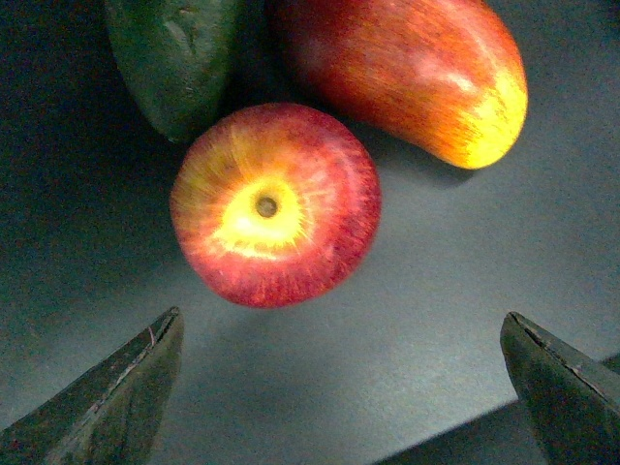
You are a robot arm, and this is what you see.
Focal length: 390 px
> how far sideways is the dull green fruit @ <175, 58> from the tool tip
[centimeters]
Left by 6.0 cm.
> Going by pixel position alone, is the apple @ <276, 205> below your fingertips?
No.
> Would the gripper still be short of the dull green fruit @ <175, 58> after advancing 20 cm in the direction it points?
No.
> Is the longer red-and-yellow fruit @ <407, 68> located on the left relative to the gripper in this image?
No.
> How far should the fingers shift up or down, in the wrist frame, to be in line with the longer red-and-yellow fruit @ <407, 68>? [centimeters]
Up by 5.3 cm.
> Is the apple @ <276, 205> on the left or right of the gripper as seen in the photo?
Left.
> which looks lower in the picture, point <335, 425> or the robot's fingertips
Point <335, 425>.
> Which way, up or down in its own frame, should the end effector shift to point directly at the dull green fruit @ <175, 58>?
Up.
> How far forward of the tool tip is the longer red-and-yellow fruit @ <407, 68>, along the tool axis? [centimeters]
8.0 cm.
